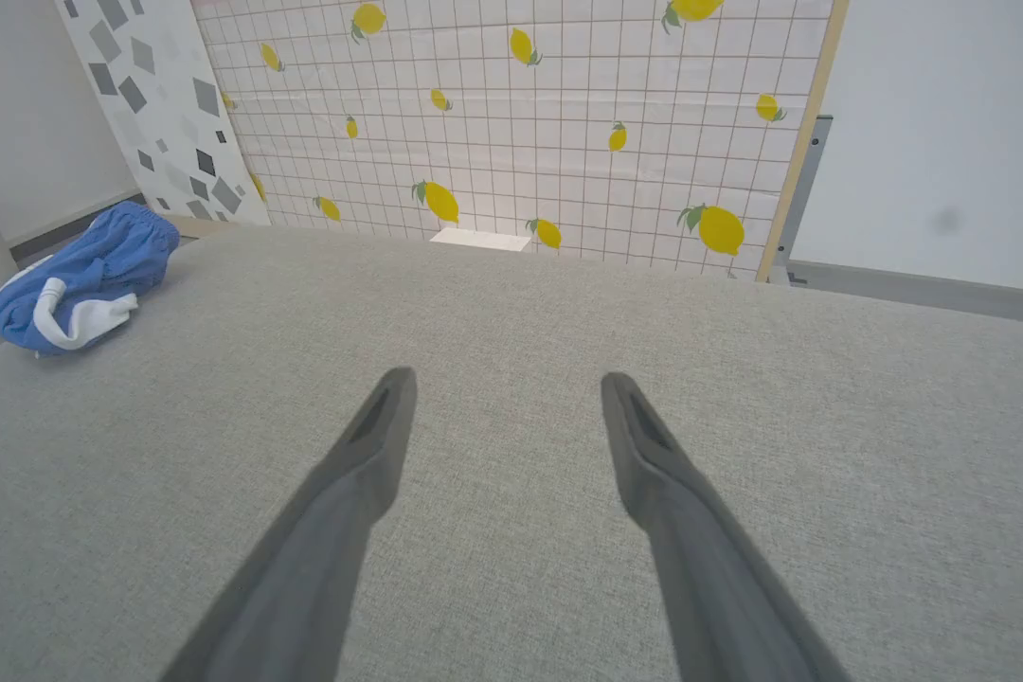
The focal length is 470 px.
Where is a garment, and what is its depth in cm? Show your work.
Position in the image: (80, 278)
Edge pixels: (10, 342), (172, 225)
Apparent size = sqrt((172 - 10)**2 + (342 - 225)**2) = 200 px
Actual size ~ 16.8 cm
Depth = focal length * actual size / apparent size = 470 * 16.8 / 200 = 39.5 cm
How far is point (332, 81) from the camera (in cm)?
96.0
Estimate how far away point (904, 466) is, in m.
0.24
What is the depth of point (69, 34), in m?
1.16
